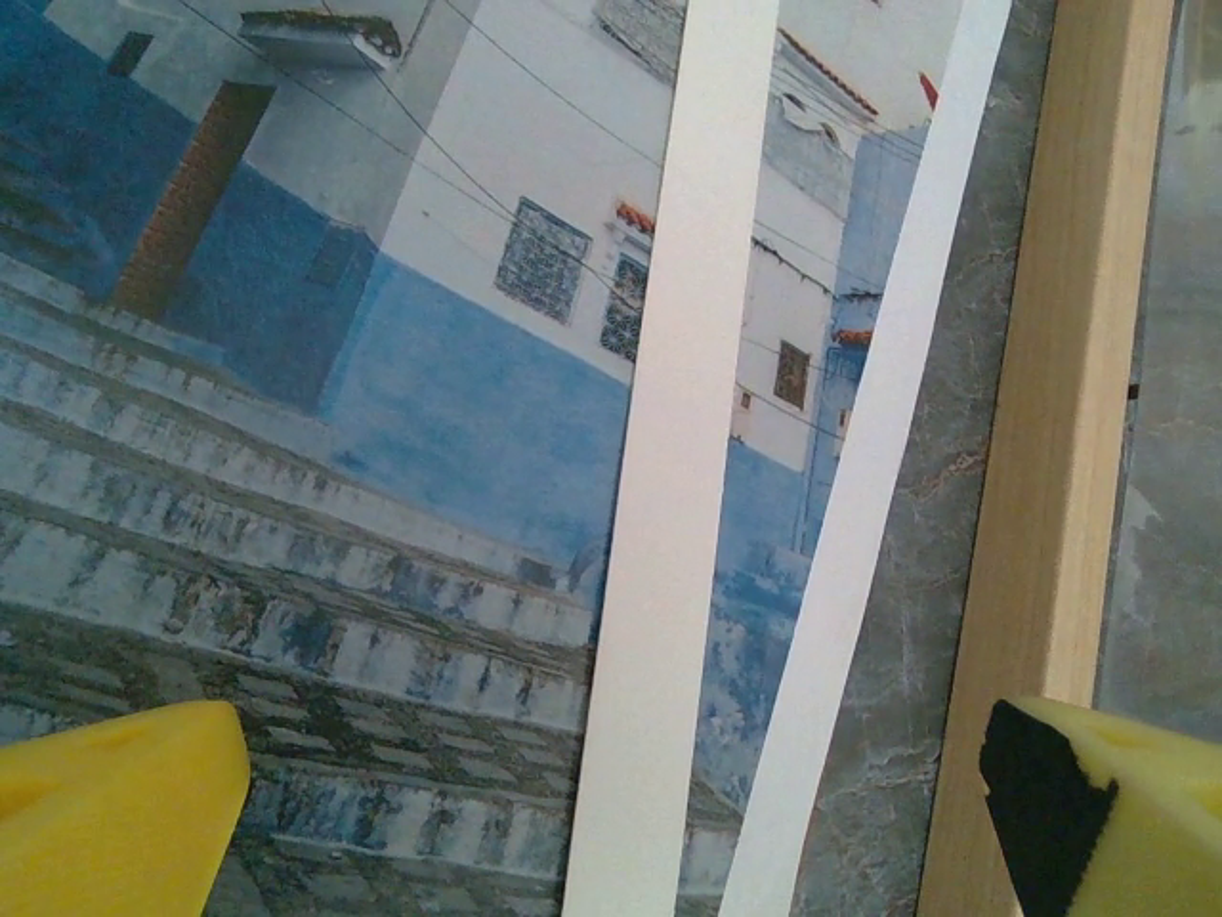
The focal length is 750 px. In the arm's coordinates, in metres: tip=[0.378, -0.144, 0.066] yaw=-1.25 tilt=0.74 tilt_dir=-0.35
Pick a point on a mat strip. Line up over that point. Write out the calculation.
Mat strip: pixel (678, 480)
Going straight down, the gripper lands at: (478, 676)
Offset right in the picture: about 0.043 m
Offset up in the picture: about 0.037 m
Picture right, in the arm's axes = (cos(yaw), sin(yaw)) = (cos(-1.25), sin(-1.25)) = (0.315, -0.949)
Picture up, in the arm's axes = (-sin(yaw), cos(yaw)) = (0.949, 0.315)
Move = offset right * picture right + offset up * picture up = 0.043 * (0.315, -0.949) + 0.037 * (0.949, 0.315) = (0.049, -0.029) m
Goal = tip + move = (0.378, -0.144) + (0.049, -0.029) = (0.427, -0.173) m
Distance to move = sqrt(0.049^2 + (-0.029)^2) = 0.057 m
Lined up already (within 0.02 m)? 0.057 >= 0.02, so no
